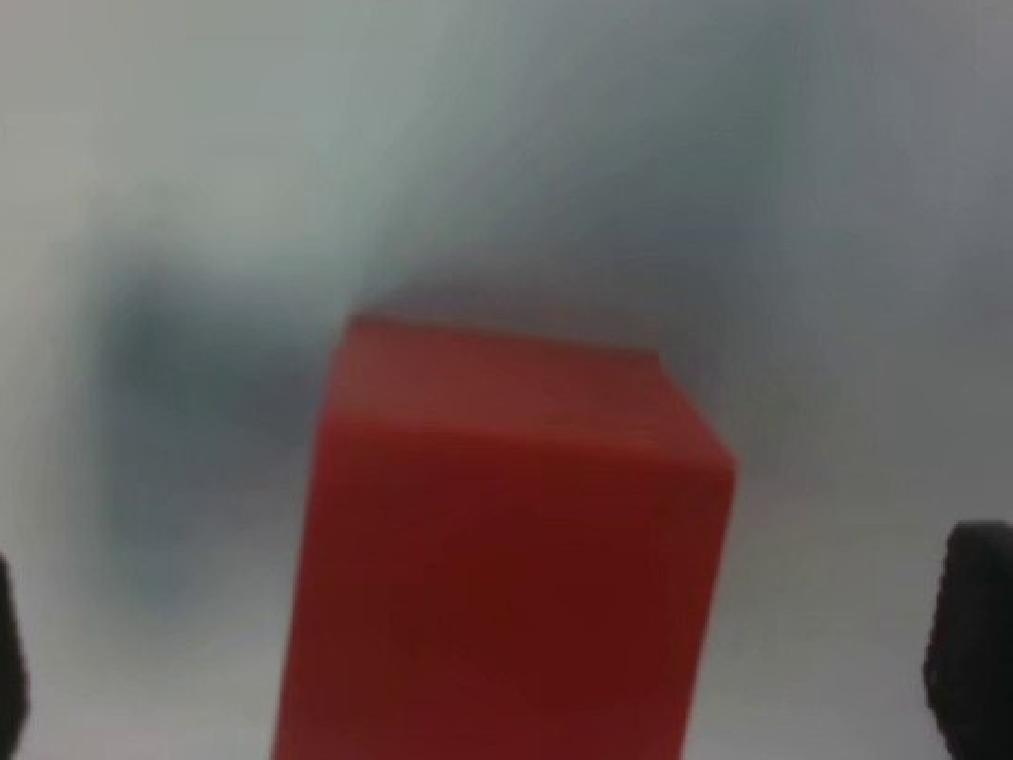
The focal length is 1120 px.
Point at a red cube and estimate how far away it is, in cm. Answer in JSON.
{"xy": [519, 506], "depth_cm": 10.1}
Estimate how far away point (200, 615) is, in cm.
14.9
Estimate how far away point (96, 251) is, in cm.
13.9
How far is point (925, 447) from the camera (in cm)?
14.7
